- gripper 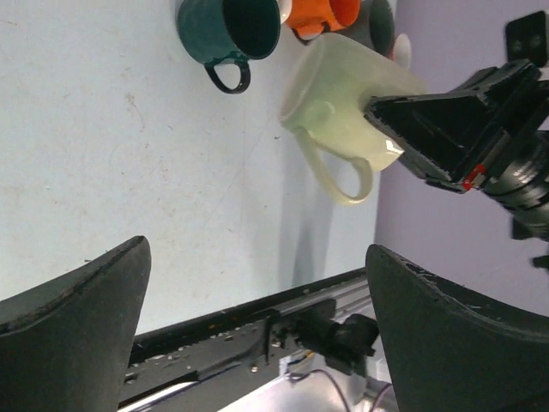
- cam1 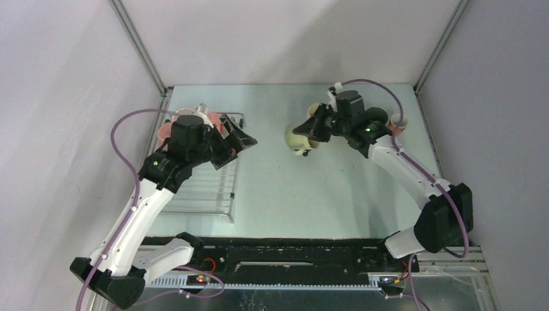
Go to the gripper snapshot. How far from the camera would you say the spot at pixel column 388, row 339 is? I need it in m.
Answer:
0.120 m
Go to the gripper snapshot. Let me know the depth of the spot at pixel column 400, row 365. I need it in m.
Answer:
0.111 m
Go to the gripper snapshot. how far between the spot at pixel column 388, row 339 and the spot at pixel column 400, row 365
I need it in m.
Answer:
0.010 m
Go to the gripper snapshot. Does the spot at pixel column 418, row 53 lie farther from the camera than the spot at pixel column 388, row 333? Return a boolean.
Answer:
true
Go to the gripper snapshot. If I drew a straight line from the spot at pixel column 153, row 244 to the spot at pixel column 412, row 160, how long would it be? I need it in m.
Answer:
0.295 m
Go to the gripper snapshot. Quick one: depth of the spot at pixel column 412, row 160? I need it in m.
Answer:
0.285 m
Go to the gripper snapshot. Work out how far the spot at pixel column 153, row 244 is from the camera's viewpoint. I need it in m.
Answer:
0.426 m
